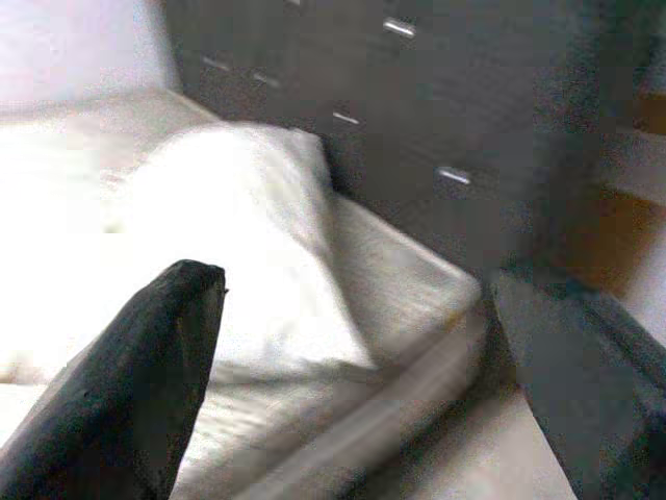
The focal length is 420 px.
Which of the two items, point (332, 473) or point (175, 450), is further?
point (332, 473)

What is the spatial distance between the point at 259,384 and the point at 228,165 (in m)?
0.322

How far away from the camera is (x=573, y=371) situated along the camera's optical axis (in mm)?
74

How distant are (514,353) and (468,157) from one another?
1.780 ft

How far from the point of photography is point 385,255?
2.332ft

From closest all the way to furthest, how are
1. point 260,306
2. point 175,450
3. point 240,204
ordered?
1. point 175,450
2. point 260,306
3. point 240,204

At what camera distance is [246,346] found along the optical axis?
0.462 meters

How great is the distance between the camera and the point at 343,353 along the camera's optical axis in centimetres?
46.3

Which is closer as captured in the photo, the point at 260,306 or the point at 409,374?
the point at 260,306

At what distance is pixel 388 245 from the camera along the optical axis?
0.734 m

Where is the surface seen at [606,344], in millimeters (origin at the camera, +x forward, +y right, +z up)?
(66, 43, -15)

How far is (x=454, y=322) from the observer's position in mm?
627

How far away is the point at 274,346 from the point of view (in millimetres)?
462

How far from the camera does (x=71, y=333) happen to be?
0.465 meters

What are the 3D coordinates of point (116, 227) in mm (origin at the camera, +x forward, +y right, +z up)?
(611, -313, 30)

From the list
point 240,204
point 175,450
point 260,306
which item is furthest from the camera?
point 240,204

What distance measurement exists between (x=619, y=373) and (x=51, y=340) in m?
0.540

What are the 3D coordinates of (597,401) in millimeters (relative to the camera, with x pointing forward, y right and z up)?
(68, 43, -25)

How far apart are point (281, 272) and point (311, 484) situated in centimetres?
28.6

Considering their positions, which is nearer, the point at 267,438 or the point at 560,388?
the point at 560,388

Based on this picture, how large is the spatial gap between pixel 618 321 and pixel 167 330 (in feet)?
0.244

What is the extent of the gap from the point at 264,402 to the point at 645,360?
0.491 metres

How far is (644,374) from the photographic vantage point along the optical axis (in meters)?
0.060
